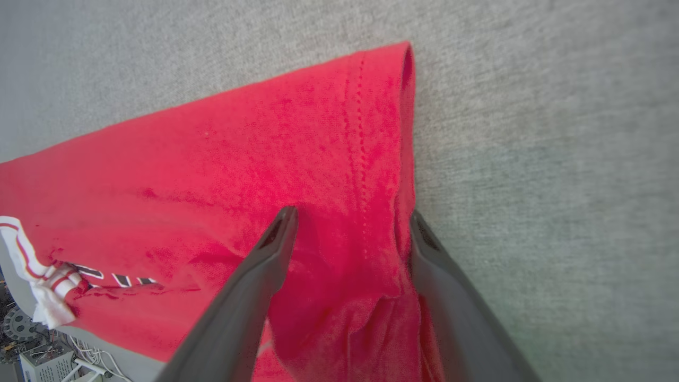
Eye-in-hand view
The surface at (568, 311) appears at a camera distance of 8 centimeters.
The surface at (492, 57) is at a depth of 8 centimeters.
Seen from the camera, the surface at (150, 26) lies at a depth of 13 centimeters.
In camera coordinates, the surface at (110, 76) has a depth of 16 centimeters.
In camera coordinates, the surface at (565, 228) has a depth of 8 centimeters.
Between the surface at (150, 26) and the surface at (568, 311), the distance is 22 centimeters.
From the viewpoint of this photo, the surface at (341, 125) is 9 centimeters away.
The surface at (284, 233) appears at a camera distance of 9 centimeters.
